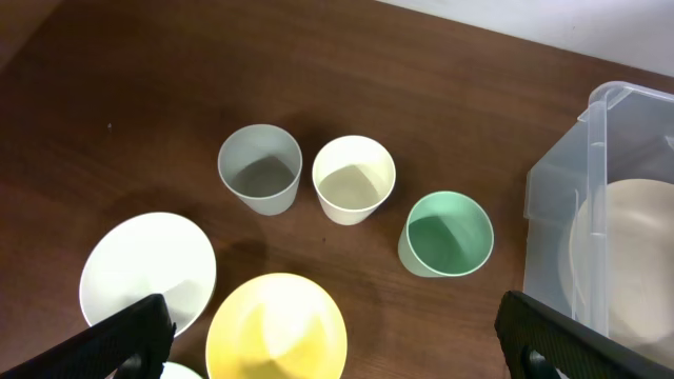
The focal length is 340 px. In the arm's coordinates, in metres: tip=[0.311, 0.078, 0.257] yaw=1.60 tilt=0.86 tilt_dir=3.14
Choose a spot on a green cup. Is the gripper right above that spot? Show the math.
Green cup: at (445, 243)
Going straight down, the gripper lands at: (324, 328)
Gap right in the image ~ 0.130 m
Gap up in the image ~ 0.087 m
Image right, in the arm's axes = (cos(yaw), sin(yaw)) = (cos(1.60), sin(1.60)) = (-0.029, 1.000)
Image up, in the arm's axes = (-sin(yaw), cos(yaw)) = (-1.000, -0.029)
Move = gap right * image right + gap up * image up = 0.130 * (-0.029, 1.000) + 0.087 * (-1.000, -0.029) = (-0.091, 0.127) m
Target = tip + move = (0.311, 0.078) + (-0.091, 0.127) = (0.220, 0.205) m
Length of the move = sqrt((-0.091)**2 + 0.127**2) = 0.156 m
Lined up (within 0.02 m)? 0.156 >= 0.02, so no
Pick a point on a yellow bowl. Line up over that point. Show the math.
Yellow bowl: at (277, 332)
Going straight down, the gripper lands at: (324, 328)
Gap right in the image ~ -0.046 m
Gap up in the image ~ -0.004 m
Image right, in the arm's axes = (cos(yaw), sin(yaw)) = (cos(1.60), sin(1.60)) = (-0.029, 1.000)
Image up, in the arm's axes = (-sin(yaw), cos(yaw)) = (-1.000, -0.029)
Move = gap right * image right + gap up * image up = -0.046 * (-0.029, 1.000) + (-0.004) * (-1.000, -0.029) = (0.005, -0.046) m
Target = tip + move = (0.311, 0.078) + (0.005, -0.046) = (0.316, 0.032) m
Length of the move = sqrt(0.005**2 + (-0.046)**2) = 0.046 m
Lined up to begin with (within 0.02 m)? 0.046 >= 0.02, so no
